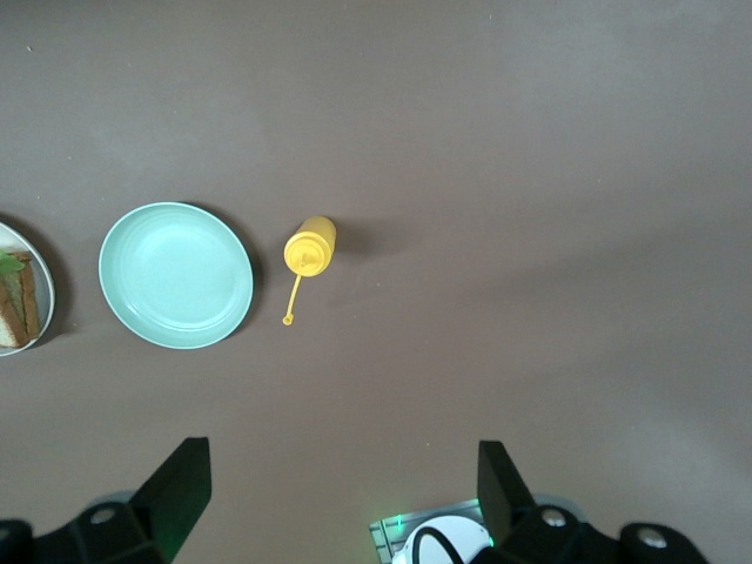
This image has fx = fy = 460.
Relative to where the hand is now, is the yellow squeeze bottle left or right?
Left, judging by the image.
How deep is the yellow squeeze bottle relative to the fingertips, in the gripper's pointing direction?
Still 11.9 inches.
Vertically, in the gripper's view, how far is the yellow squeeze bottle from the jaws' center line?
Just 2.3 inches up.
